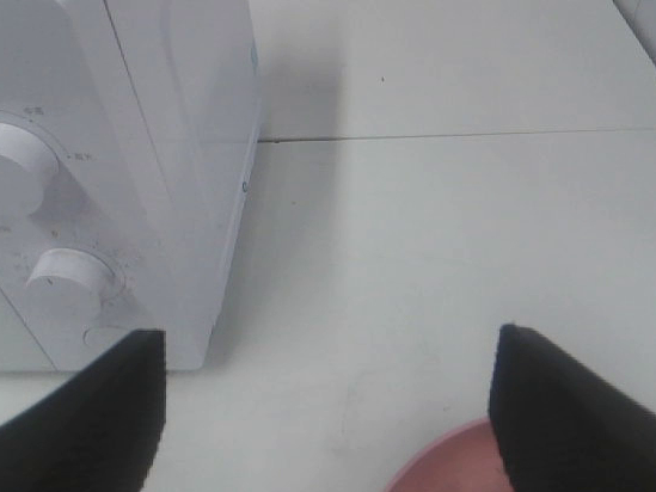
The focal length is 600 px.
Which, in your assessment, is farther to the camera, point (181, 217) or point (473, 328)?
point (473, 328)

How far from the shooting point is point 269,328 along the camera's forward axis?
0.409m

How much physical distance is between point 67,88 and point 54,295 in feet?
0.366

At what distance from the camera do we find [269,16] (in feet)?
2.381

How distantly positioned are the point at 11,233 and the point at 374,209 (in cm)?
27.2

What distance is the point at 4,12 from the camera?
209 mm

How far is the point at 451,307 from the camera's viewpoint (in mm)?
412

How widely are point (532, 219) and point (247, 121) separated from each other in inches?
9.68

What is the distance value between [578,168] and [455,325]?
19.9 cm

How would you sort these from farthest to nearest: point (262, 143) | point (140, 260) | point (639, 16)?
point (639, 16), point (262, 143), point (140, 260)

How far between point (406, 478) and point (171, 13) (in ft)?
0.886

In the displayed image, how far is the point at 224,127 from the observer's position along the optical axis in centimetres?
42.0

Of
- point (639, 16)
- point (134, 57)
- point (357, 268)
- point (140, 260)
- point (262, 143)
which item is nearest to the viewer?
point (134, 57)

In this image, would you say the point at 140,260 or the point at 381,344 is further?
the point at 381,344

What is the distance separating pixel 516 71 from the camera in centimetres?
60.6

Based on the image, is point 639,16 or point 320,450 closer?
point 320,450

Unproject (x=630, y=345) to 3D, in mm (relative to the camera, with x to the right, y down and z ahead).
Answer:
(192, 63, 386)

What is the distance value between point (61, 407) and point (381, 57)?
0.608 m

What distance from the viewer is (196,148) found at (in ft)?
1.164

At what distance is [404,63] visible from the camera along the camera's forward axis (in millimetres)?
632

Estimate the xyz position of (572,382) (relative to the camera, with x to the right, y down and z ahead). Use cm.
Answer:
(3.8, 2.1, 9.4)

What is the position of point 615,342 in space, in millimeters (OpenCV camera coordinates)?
(184, 61, 387)

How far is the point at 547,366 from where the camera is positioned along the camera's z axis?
9.9cm
